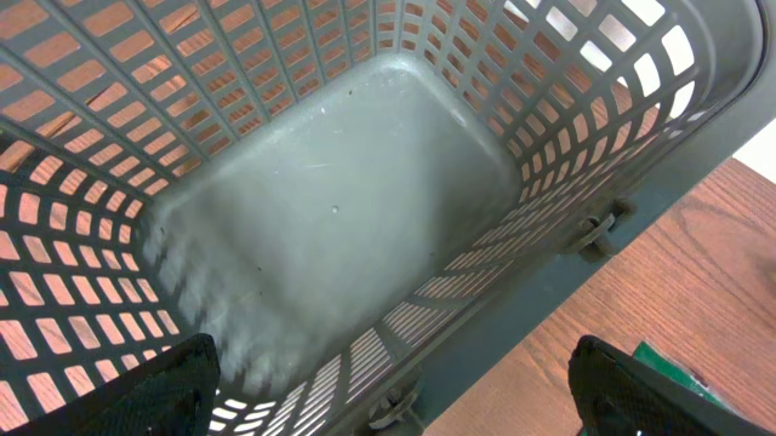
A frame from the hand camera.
Prompt: camera to the grey basket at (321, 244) distance pls
A: 0.20 m
B: 0.39 m
C: 0.78 m
Response: B

Prompt: If you want to line up with the grey basket, is it a left or a right move?
A: left
B: right
Response: A

